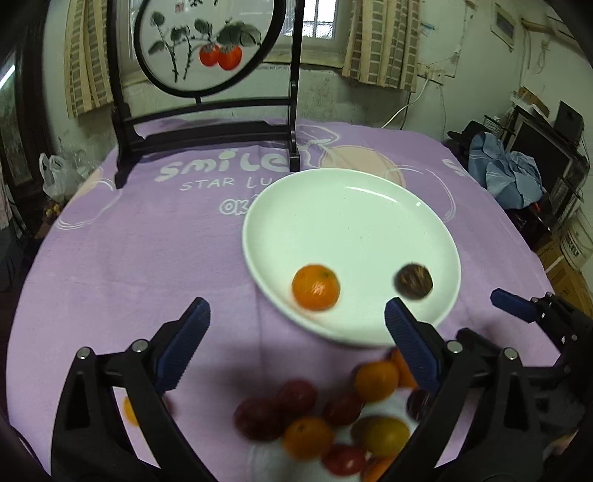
1. Is the point at (323,388) nearer the camera than the point at (222,50), or is it the reverse?
the point at (323,388)
2. Estimate the distance between the camera and the point at (334,197). Round it. Don't use digits.
thirty-two centimetres
3. Quick sanity check: the point at (484,198) more than 30 centimetres out from the camera?
yes
4. The point at (377,274) from the point at (334,197), distance? Round it. Don't use digits.
thirteen centimetres
5. Say how far the point at (484,198) is from the purple cloth at (148,259). Round it. Don't use digits.
sixty-one centimetres
6. For my depth test, please say which of the point at (457,396) and the point at (377,274) is the farther object.
the point at (377,274)
